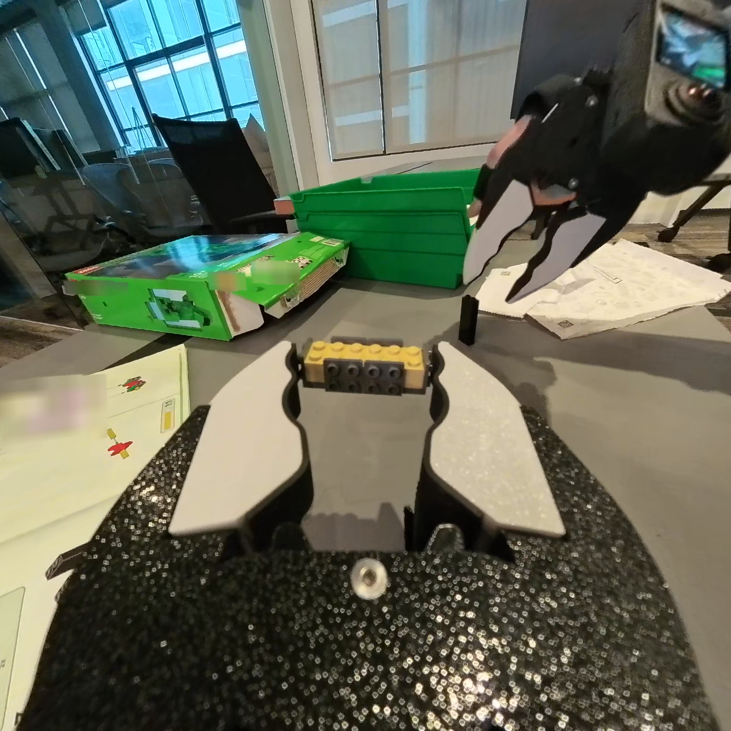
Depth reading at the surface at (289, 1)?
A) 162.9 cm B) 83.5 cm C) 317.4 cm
C) 317.4 cm
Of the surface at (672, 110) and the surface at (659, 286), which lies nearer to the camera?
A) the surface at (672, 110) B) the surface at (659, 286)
A) the surface at (672, 110)
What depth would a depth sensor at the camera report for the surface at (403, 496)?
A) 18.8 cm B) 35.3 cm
A) 18.8 cm
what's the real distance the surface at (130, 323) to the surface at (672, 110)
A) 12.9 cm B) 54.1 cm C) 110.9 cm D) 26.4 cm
B) 54.1 cm
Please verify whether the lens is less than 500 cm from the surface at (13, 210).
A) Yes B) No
A) Yes
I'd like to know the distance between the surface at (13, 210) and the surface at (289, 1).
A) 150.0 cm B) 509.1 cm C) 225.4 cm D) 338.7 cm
D) 338.7 cm
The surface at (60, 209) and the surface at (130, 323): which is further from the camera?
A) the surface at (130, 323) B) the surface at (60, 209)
B) the surface at (60, 209)
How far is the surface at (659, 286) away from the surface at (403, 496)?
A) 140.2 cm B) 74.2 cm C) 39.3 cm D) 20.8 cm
C) 39.3 cm
